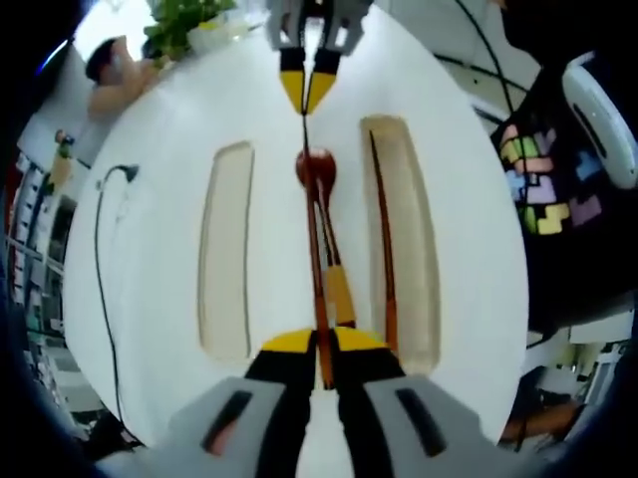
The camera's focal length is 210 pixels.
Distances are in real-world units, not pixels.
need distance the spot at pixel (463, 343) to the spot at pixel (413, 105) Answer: 10.9 inches
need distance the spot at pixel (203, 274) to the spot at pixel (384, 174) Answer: 8.0 inches
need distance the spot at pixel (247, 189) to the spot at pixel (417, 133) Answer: 7.8 inches
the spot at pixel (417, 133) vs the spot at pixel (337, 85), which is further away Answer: the spot at pixel (337, 85)
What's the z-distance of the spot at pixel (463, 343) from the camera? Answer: 5.3 inches
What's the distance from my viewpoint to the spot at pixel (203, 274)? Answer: 7.2 inches
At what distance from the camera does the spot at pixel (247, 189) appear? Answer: 8.0 inches
